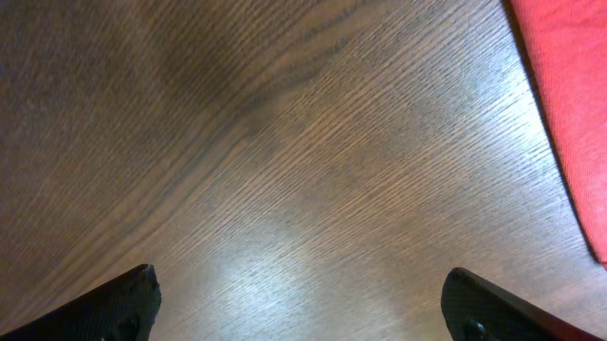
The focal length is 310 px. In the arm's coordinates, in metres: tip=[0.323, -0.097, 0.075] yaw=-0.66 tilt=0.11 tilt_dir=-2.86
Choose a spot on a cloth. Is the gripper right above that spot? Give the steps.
Cloth: at (563, 24)
Where the gripper would land: (311, 156)
Offset right in the image ≈ 0.101 m
Offset up in the image ≈ 0.067 m
Image right, in the arm's axes = (cos(yaw), sin(yaw)) = (cos(-0.66), sin(-0.66)) = (0.790, -0.613)
Image up, in the arm's axes = (-sin(yaw), cos(yaw)) = (0.613, 0.790)
Move = offset right * image right + offset up * image up = 0.101 * (0.790, -0.613) + 0.067 * (0.613, 0.790) = (0.121, -0.009) m
Goal = tip + move = (0.323, -0.097) + (0.121, -0.009) = (0.444, -0.106) m
Distance to move = sqrt(0.121^2 + (-0.009)^2) = 0.121 m
Lined up (within 0.02 m)? 0.121 >= 0.02, so no
